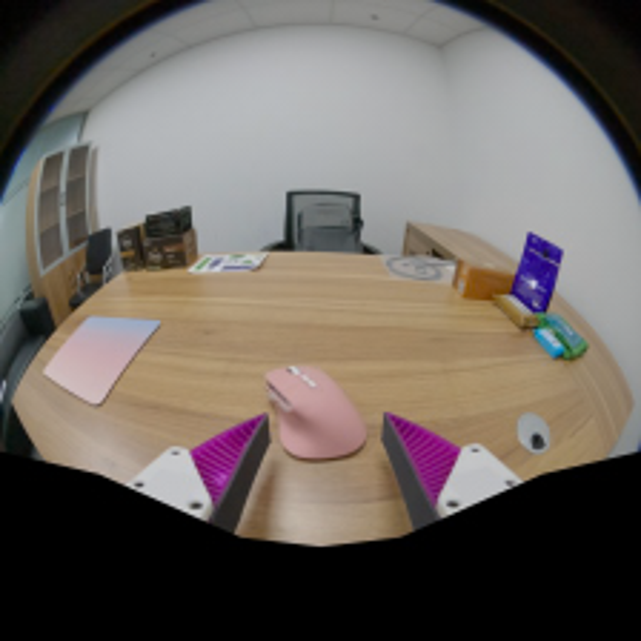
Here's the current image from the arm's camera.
<question>Which sits further from the lens, the spot at (175, 347) or the spot at (256, 130)? Answer in a sentence.</question>
<answer>The spot at (256, 130), it's more distant.</answer>
<question>Which would the camera see as farther away: the spot at (301, 230) or the spot at (373, 430)? Answer in a sentence.</question>
<answer>The spot at (301, 230) is deeper.</answer>
<question>Which is more close to camera, the spot at (216, 281) or the spot at (141, 213)? Answer in a sentence.</question>
<answer>It looks like the spot at (216, 281) is nearer.</answer>
<question>Work out how far the spot at (216, 281) is from the spot at (373, 430). A rough figure will do. Tell me briefly.</question>
<answer>Close to 0.47 metres.</answer>
<question>How far apart are the spot at (301, 230) and the spot at (141, 213) in real space, point to point? A rough figure will do. Tell me briefly.</question>
<answer>1.63 metres</answer>
<question>Kindly provide the distance between the spot at (479, 373) and the spot at (175, 347). A rough figure will do. Tell me briefly.</question>
<answer>0.45 metres</answer>
